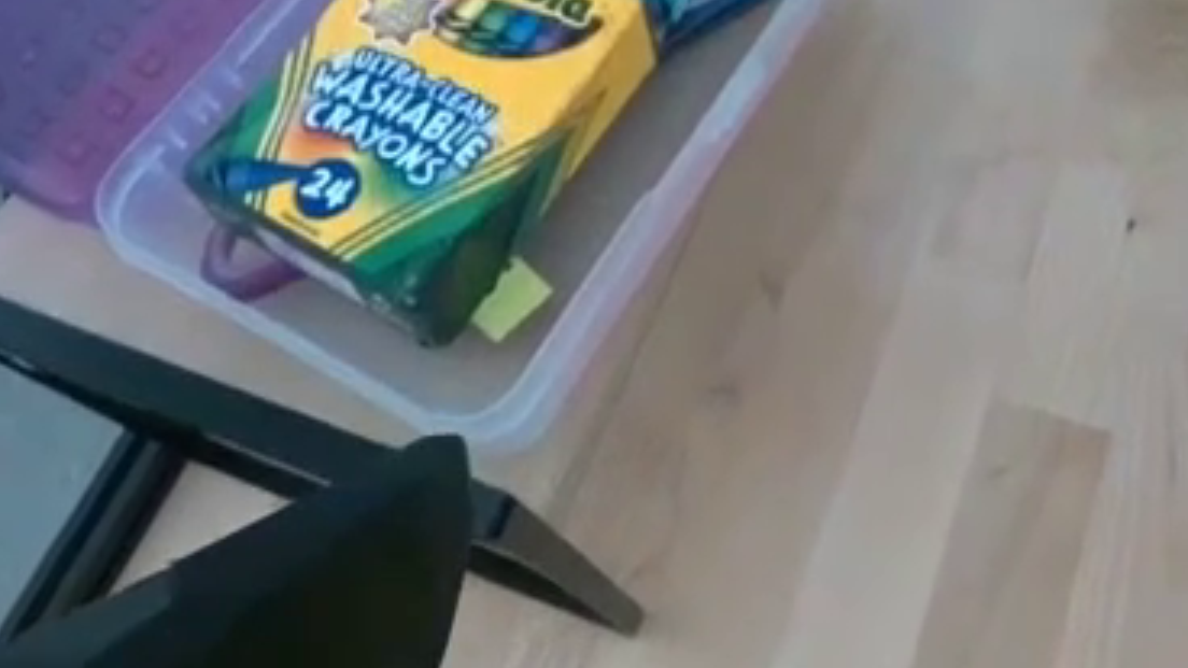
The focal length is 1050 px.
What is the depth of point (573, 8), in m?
0.264
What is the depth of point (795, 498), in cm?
40.2
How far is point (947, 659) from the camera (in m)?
0.374
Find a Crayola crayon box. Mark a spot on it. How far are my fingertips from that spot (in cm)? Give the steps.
Where the fingertips would meet: at (847, 486), depth ≈ 11.0 cm
Crayola crayon box: at (395, 159), depth ≈ 24.7 cm
Forward = object depth − fingertip depth = 24.7 − 11.0 = 13.7 cm
Right of the fingertips ≈ -9.4 cm
Down from the fingertips ≈ -5.3 cm
Distance = √(forward² + right² + down²) = √(13.7² + (-9.4)² + (-5.3)²) = 17.4 cm
